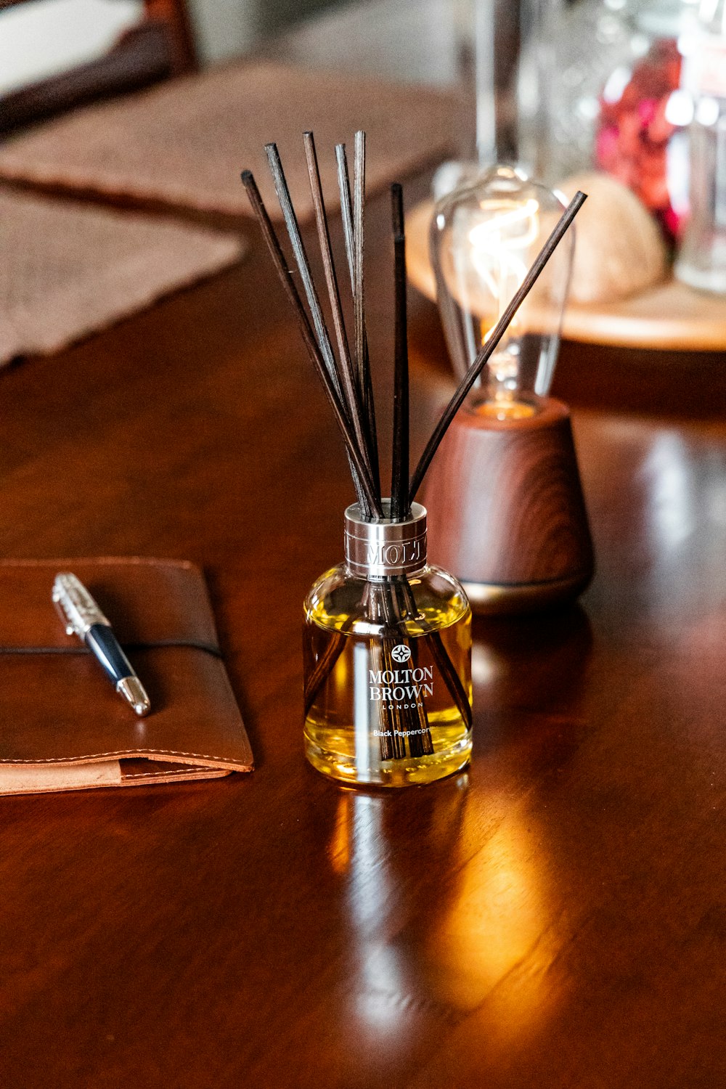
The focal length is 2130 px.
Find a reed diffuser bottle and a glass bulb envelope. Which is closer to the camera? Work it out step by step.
Reed diffuser bottle: at (383, 568), depth ≈ 85.4 cm
Glass bulb envelope: at (488, 282), depth ≈ 107.7 cm
Compare the depths: 85.4 < 107.7
Answer: reed diffuser bottle
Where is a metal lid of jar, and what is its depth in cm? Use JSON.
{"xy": [384, 544], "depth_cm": 84.9}
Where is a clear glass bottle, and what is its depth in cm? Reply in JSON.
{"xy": [386, 659], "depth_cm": 86.0}
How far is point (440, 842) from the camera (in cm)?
85.3
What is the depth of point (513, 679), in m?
0.962
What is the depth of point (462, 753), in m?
0.891
